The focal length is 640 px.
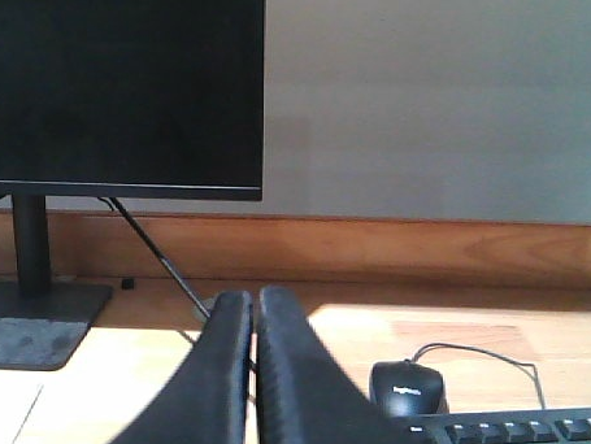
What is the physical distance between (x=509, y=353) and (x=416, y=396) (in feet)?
0.57

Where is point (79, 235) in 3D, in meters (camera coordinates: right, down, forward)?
(-0.268, 0.017, 0.792)

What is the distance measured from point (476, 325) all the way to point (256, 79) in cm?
36.7

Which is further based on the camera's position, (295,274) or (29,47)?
(295,274)

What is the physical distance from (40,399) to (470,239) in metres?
0.52

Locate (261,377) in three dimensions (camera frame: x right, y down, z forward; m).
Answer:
(-0.005, 0.025, 0.105)

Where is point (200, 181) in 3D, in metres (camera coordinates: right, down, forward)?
(-0.089, -0.038, 0.599)

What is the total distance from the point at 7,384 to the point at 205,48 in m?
0.35

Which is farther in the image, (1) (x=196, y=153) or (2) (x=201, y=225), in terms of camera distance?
(2) (x=201, y=225)

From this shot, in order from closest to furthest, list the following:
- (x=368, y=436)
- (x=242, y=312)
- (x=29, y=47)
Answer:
(x=368, y=436), (x=242, y=312), (x=29, y=47)

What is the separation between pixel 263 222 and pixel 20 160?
12.06 inches

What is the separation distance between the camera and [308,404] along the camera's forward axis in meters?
0.08

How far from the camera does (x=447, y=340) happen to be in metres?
0.69

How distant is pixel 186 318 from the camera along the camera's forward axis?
710mm

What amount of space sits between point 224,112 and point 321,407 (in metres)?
0.52

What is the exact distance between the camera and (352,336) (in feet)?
2.25

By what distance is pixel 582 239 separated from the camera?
2.673 ft

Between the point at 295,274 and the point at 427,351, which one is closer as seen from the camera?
the point at 427,351

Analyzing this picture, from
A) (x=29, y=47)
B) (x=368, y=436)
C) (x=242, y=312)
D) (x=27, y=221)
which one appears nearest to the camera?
(x=368, y=436)

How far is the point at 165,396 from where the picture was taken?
0.08 meters

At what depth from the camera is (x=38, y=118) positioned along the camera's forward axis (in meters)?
0.58

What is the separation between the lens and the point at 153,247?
25.73 inches

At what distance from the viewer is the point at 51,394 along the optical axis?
564mm
